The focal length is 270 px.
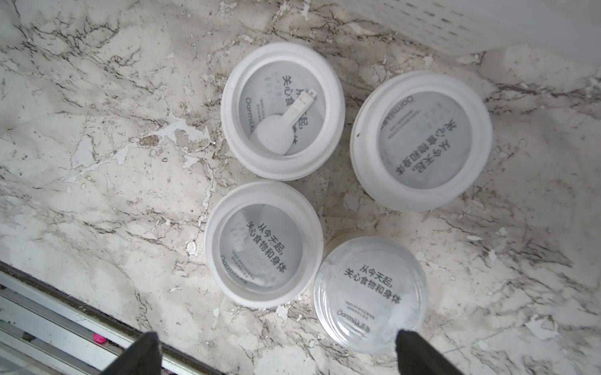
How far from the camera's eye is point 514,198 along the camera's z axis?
23.3 centimetres

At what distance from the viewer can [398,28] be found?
207 mm

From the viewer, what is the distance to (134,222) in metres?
0.221

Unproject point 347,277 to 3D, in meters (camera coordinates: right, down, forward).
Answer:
(0.028, 0.052, 0.166)

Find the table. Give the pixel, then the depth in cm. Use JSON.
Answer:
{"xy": [53, 126], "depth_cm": 21.4}

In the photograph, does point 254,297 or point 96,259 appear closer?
point 254,297

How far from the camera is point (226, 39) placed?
0.711ft

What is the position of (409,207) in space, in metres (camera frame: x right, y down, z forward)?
(0.059, 0.011, 0.157)

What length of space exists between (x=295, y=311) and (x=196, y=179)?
0.136 meters

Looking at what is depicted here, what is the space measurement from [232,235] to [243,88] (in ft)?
0.248

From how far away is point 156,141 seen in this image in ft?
0.716

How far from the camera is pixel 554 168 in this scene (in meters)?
0.233

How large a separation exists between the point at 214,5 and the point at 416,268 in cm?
23.5

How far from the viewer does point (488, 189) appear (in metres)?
0.231

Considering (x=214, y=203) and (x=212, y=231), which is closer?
(x=212, y=231)

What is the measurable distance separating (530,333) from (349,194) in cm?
18.3

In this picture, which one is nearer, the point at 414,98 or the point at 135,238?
the point at 414,98

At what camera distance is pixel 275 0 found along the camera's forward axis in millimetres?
217
